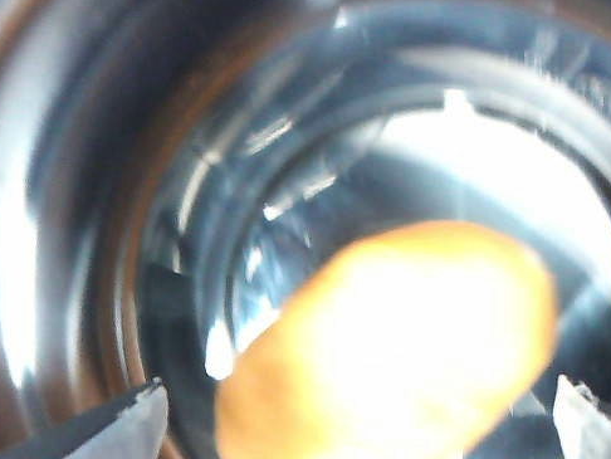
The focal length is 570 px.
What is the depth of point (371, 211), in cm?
18.1
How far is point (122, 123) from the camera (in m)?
0.157
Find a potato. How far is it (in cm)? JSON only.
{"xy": [406, 347], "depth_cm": 12.1}
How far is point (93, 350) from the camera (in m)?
0.164
